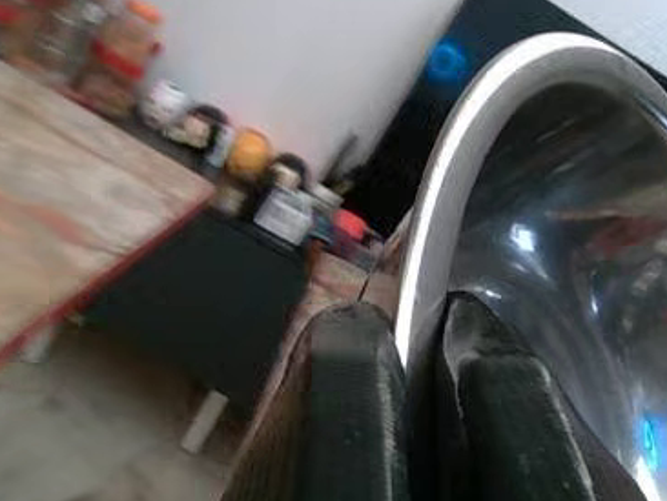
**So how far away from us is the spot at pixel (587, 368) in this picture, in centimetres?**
It's roughly 19.3 cm from the lens.

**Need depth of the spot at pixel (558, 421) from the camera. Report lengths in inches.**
2.7 in, roughly.

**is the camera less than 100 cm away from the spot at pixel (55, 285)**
Yes.

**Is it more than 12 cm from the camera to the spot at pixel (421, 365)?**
No.

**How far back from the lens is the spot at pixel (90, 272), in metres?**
0.505 m.

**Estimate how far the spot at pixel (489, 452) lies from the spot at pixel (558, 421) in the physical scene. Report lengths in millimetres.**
Around 8 mm, point to point.

